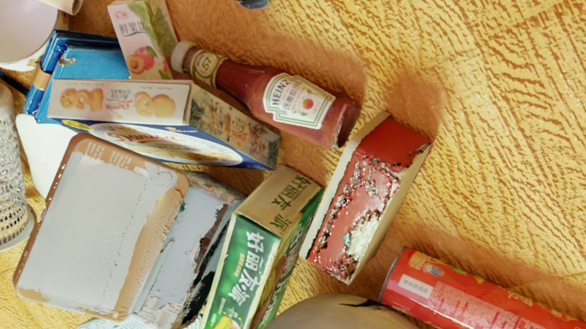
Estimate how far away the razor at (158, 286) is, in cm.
103.6
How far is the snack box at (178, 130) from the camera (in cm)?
82.1
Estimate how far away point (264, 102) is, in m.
0.770
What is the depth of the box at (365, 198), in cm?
79.2
